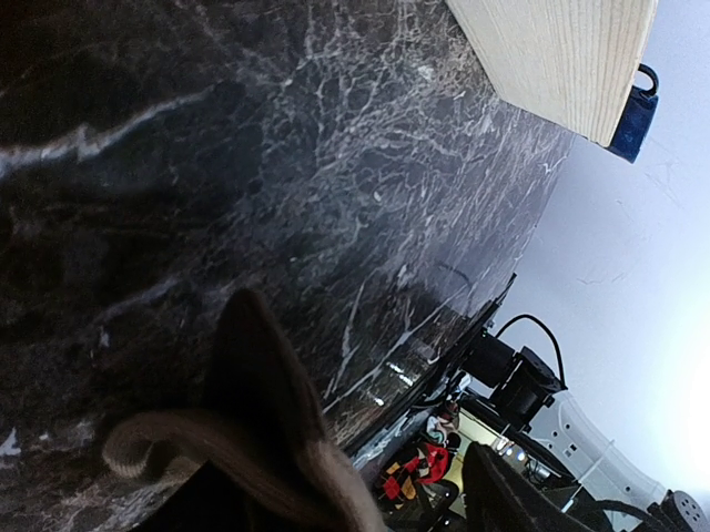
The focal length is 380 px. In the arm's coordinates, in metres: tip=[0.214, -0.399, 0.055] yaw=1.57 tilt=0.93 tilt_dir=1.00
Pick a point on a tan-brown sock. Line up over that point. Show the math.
Tan-brown sock: pixel (211, 438)
Spot straight below the gripper: (247, 373)
Offset right in the image ≈ -0.020 m
Offset up in the image ≈ 0.021 m (measured in the arm's xy plane; from this camera angle, the point appears below the landing spot)
Image right, in the arm's axes = (cos(yaw), sin(yaw)) = (cos(1.57), sin(1.57)) = (0.001, 1.000)
Image up, in the arm's axes = (-sin(yaw), cos(yaw)) = (-1.000, 0.001)
Move = offset right · image right + offset up · image up = -0.020 · (0.001, 1.000) + 0.021 · (-1.000, 0.001) = (-0.021, -0.020) m
Target = tip + move = (0.214, -0.399) + (-0.021, -0.020) = (0.193, -0.419) m
Length of the move = √((-0.021)² + (-0.020)²) = 0.029 m
Lined up before the move (within 0.02 m)? 0.029 ≥ 0.02, so no
